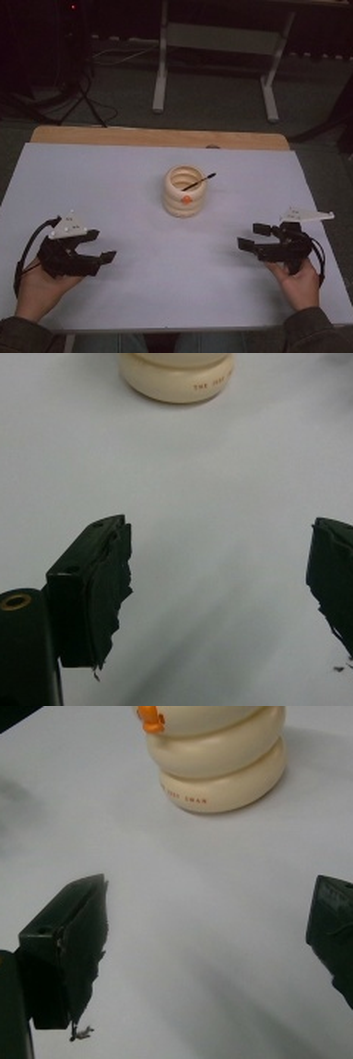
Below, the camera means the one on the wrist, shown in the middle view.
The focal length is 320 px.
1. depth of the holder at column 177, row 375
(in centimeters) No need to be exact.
About 25 cm from the camera.
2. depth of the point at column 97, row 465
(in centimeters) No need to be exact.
About 24 cm from the camera.
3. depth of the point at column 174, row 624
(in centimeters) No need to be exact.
About 18 cm from the camera.
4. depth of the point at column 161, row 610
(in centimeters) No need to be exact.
About 18 cm from the camera.
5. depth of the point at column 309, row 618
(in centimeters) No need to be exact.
About 18 cm from the camera.
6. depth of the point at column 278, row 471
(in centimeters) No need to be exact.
About 24 cm from the camera.
